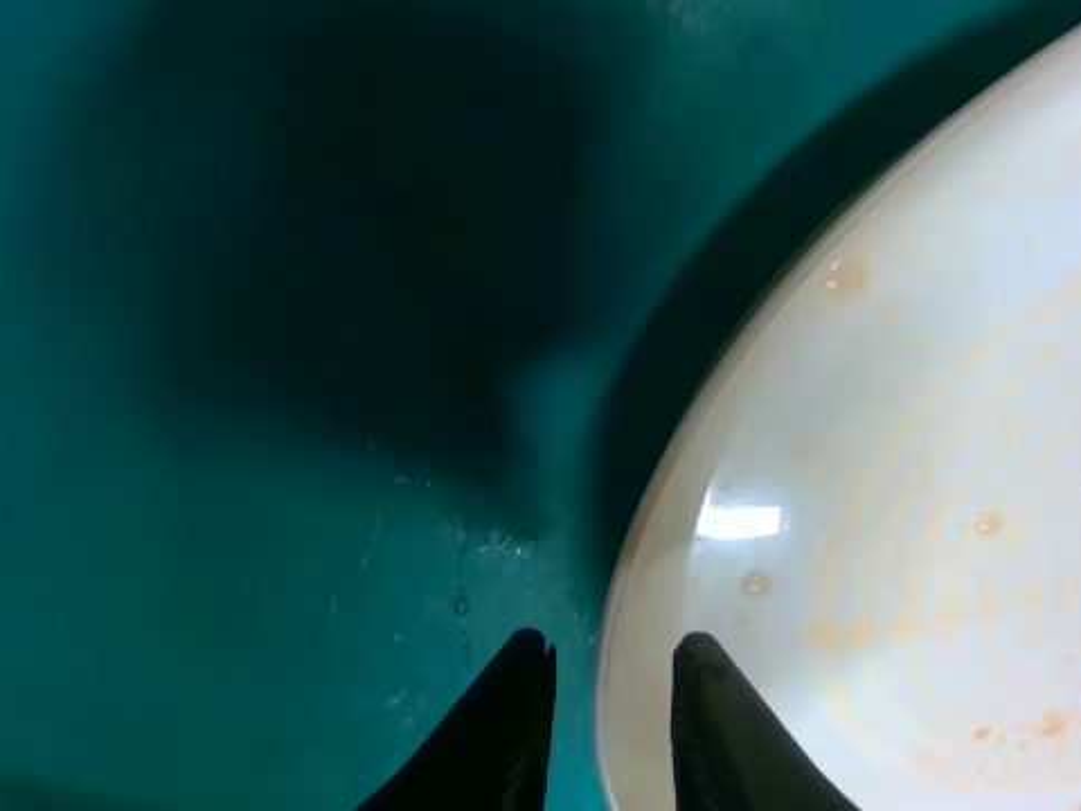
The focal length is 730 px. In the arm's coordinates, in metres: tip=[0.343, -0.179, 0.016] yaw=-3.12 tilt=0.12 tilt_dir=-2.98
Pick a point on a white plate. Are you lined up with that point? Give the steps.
White plate: pixel (971, 496)
Going straight down, the gripper lands at: (594, 580)
Offset right in the picture ≈ 0.054 m
Offset up in the picture ≈ 0.015 m
Picture right, in the arm's axes = (cos(yaw), sin(yaw)) = (cos(-3.12), sin(-3.12)) = (-1.000, -0.022)
Picture up, in the arm's axes = (-sin(yaw), cos(yaw)) = (0.022, -1.000)
Move = offset right * picture right + offset up * picture up = 0.054 * (-1.000, -0.022) + 0.015 * (0.022, -1.000) = (-0.054, -0.016) m
Target = tip + move = (0.343, -0.179) + (-0.054, -0.016) = (0.289, -0.195) m
Distance to move = sqrt((-0.054)^2 + (-0.016)^2) = 0.056 m
Lined up (within 0.02 m)? 0.056 >= 0.02, so no
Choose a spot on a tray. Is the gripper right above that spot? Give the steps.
Tray: pixel (163, 453)
Going straight down, the gripper lands at: (594, 580)
Offset right in the picture ≈ -0.056 m
Offset up in the picture ≈ 0.024 m
Picture right, in the arm's axes = (cos(yaw), sin(yaw)) = (cos(-3.12), sin(-3.12)) = (-1.000, -0.022)
Picture up, in the arm's axes = (-sin(yaw), cos(yaw)) = (0.022, -1.000)
Move = offset right * picture right + offset up * picture up = -0.056 * (-1.000, -0.022) + 0.024 * (0.022, -1.000) = (0.057, -0.023) m
Target = tip + move = (0.343, -0.179) + (0.057, -0.023) = (0.400, -0.202) m
Distance to move = sqrt(0.057^2 + (-0.023)^2) = 0.061 m
Lined up (within 0.02 m)? 0.061 >= 0.02, so no
